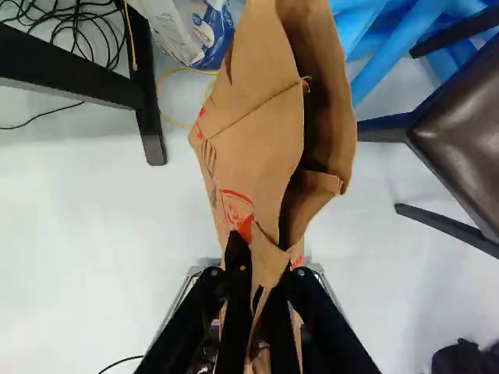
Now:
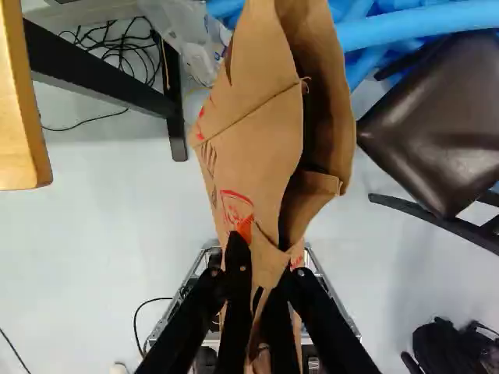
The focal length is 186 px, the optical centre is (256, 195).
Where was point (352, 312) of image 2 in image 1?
[367, 337]
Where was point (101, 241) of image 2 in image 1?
[70, 260]
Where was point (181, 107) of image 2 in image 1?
[154, 95]
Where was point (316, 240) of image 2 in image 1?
[329, 258]
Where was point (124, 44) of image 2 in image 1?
[79, 14]
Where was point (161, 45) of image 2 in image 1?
[125, 11]
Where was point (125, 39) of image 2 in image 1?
[80, 6]
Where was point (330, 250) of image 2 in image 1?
[344, 270]
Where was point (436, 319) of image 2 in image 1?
[459, 340]
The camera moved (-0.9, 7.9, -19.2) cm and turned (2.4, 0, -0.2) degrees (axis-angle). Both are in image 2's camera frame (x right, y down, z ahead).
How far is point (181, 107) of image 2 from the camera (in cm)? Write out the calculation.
Same point in image 1: (154, 95)
Lens distortion: small
With the camera's turn undone = (154, 95) rotated by (-2.4, 0, 0.2) degrees = (156, 104)
Parallax in x = 156 − 181 = -25 px
Pixels from centre = 156 − 256 = -100 px
Depth = (focal length × move right − pixels from centre × move ahead) ÷ parallax = (186 × (-0.9) − (-100) × (-19.2)) ÷ (-25) = (-167.4 − 1920) ÷ (-25) = -2087.4 ÷ (-25) = 83.5 cm
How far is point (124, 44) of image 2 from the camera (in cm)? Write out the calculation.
Same point in image 1: (79, 14)
Lens distortion: too large to triangulate
Depth by eye ≈ 80.4 cm
